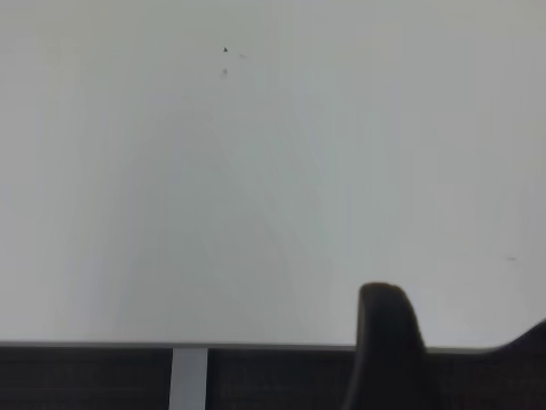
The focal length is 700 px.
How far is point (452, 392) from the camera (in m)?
1.22
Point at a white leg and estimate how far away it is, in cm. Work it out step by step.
Pixel: (190, 395)
Edge pixels: (170, 393), (205, 395)
Apparent size = √((205 − 170)² + (395 − 393)²) = 35 px
Physical size ≈ 6.1 cm
Distance = focal length × physical size ÷ apparent size = 700 × 6.1 ÷ 35 = 122.0 cm
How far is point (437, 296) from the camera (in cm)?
48.0
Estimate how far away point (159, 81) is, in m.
0.56
